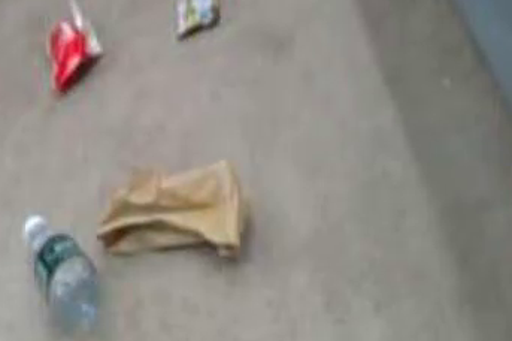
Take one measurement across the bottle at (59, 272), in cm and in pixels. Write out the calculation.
Actual size: about 6.8 cm
Edges: (35, 281), (95, 261)
Apparent size = sqrt((95 - 35)^2 + (281 - 261)^2) = 63 px
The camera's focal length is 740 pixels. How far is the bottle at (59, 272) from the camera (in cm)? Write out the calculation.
Depth = focal length * actual size / apparent size = 740 * 6.8 / 63 = 79.9 cm
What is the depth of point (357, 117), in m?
0.938
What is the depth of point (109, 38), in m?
1.300
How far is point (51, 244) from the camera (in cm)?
84.6
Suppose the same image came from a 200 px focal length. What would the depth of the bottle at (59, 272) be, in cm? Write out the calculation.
Depth = focal length * actual size / apparent size = 200 * 6.8 / 63 = 21.6 cm
